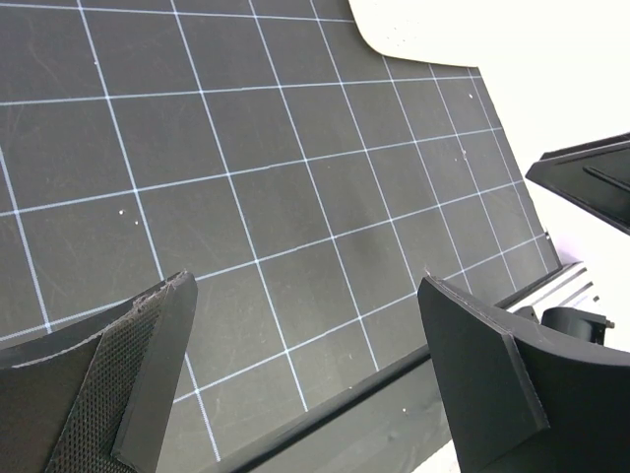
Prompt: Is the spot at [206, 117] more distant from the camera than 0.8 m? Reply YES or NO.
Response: NO

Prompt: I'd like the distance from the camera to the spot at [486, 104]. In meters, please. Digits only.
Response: 0.733

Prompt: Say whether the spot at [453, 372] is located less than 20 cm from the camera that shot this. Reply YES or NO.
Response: YES

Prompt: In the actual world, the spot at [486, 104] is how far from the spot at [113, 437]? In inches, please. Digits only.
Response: 31.6

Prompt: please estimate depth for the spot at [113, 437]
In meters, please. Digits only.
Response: 0.089

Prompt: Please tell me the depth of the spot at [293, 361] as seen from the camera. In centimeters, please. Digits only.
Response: 44.0

